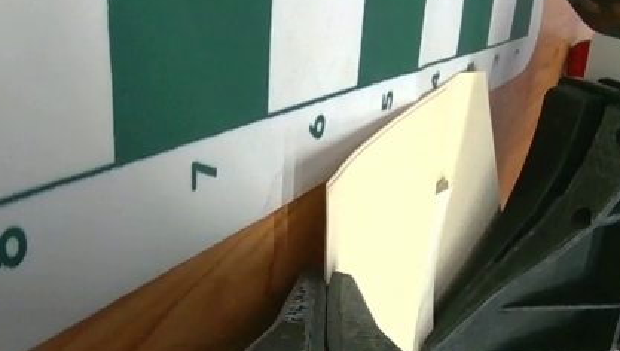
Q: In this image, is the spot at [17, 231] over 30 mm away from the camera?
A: Yes.
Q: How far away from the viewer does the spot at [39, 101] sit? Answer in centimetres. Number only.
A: 7.6
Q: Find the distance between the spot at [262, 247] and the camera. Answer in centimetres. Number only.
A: 13.0
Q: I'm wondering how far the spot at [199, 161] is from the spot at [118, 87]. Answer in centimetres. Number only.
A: 2.3
